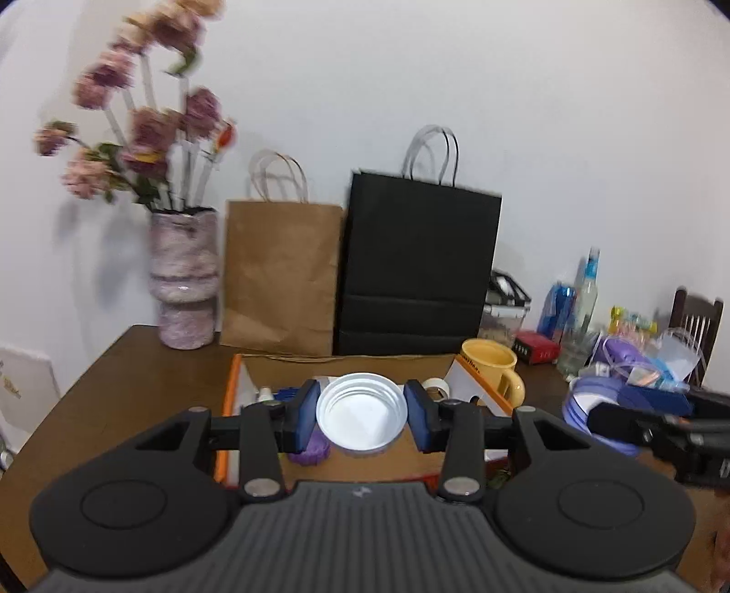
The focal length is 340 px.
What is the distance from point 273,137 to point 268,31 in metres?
0.23

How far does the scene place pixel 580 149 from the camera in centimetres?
62.3

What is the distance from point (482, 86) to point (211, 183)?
0.57 meters

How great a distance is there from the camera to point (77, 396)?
1.163 feet

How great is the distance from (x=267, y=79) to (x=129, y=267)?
466mm

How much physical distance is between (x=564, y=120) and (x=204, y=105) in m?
0.73

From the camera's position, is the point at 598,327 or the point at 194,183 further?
the point at 598,327

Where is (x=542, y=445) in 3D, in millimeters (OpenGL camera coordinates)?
(45, -35, -71)

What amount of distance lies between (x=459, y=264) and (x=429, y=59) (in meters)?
0.41

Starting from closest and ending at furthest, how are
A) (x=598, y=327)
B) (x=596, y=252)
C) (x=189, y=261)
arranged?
(x=189, y=261) < (x=596, y=252) < (x=598, y=327)

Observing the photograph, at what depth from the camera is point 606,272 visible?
742mm

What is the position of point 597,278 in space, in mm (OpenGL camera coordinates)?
(615, 68, -743)

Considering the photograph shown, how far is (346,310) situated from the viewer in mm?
564

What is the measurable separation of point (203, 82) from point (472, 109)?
20.80 inches

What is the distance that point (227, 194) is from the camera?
1.883ft

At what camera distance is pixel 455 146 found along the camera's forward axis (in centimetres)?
59.9

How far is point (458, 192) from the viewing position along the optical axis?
0.52 meters

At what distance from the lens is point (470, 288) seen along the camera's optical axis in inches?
22.64

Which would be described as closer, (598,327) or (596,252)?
(596,252)

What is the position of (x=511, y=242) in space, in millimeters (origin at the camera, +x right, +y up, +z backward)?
(320, 134, -681)

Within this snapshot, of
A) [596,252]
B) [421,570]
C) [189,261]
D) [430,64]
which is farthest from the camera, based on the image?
[596,252]

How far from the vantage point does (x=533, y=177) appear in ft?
2.09

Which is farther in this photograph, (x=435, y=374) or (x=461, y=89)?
(x=461, y=89)
